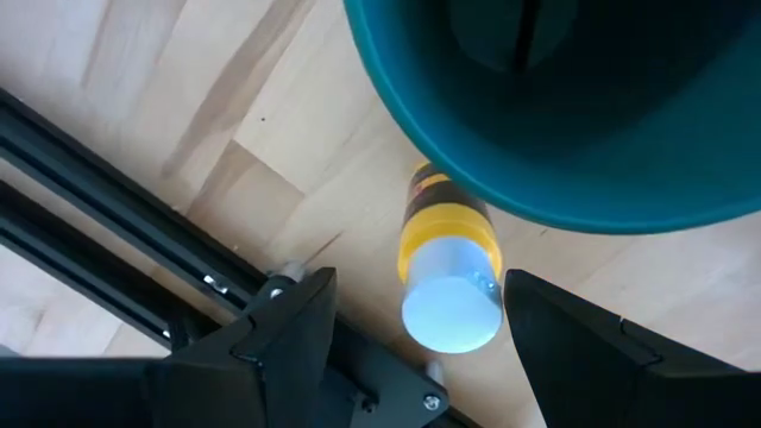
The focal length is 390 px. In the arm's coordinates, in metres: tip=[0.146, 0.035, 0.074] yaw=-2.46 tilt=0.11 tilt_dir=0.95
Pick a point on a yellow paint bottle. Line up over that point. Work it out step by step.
Yellow paint bottle: at (450, 256)
Spot straight below the gripper: (419, 284)
Offset right in the picture ≈ 0.008 m
Offset up in the picture ≈ 0.009 m
Picture right, in the arm's axes = (cos(yaw), sin(yaw)) = (cos(-2.46), sin(-2.46)) = (-0.777, -0.630)
Picture up, in the arm's axes = (-sin(yaw), cos(yaw)) = (0.630, -0.777)
Move = offset right × picture right + offset up × picture up = 0.008 × (-0.777, -0.630) + 0.009 × (0.630, -0.777) = (-0.001, -0.012) m
Goal = tip + move = (0.146, 0.035) + (-0.001, -0.012) = (0.145, 0.023) m
Distance to move = √((-0.001)² + (-0.012)²) = 0.012 m
Lined up before moving (within 0.02 m)? 0.012 < 0.02, so yes
